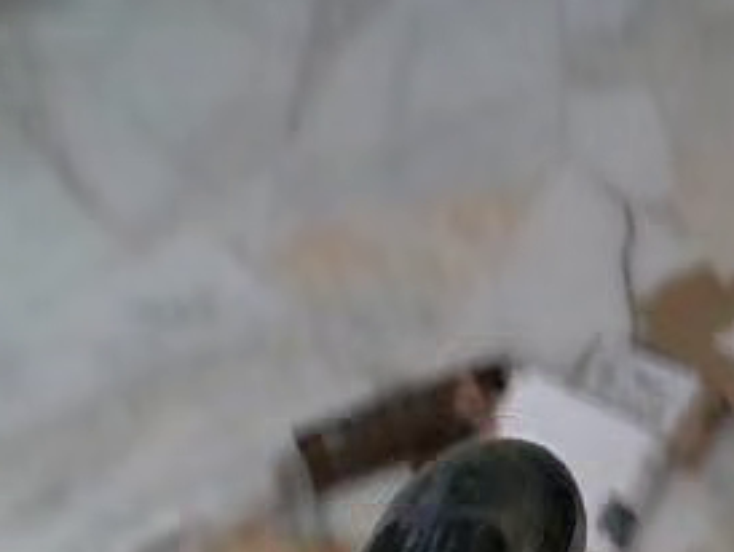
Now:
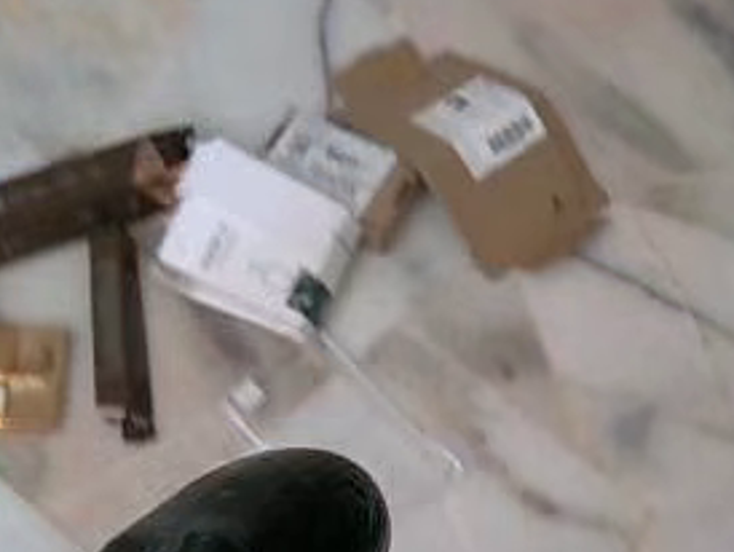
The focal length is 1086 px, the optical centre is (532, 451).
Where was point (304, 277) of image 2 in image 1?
[612, 502]
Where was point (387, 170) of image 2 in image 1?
[691, 393]
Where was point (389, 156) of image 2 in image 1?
[693, 380]
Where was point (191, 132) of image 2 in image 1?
[506, 362]
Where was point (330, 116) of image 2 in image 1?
[636, 342]
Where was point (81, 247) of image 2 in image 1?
[404, 470]
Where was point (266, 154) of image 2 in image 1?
[576, 381]
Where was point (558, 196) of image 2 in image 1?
out of view
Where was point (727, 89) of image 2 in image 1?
out of view
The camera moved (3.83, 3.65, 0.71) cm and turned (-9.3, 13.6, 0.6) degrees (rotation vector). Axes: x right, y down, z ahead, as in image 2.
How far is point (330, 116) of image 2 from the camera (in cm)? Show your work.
In image 1: (636, 342)
Lens distortion: small
Corrected for the turn = (636, 342) rotated by (9.3, -13.6, -0.6) degrees = (373, 158)
Parallax in x = 373 − 330 = 43 px
Pixels from centre = 373 − 532 = -159 px
Depth = (focal length × move right − pixels from centre × move ahead) ÷ parallax = (1086 × 3.83 − (-159) × 0.71) ÷ 43 = (4159.38 − (-112.89)) ÷ 43 = 4272.27 ÷ 43 = 99.4 cm
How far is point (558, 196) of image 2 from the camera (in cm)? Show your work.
In image 1: out of view, so can't triangulate
Depth by eye ≈ 97.6 cm
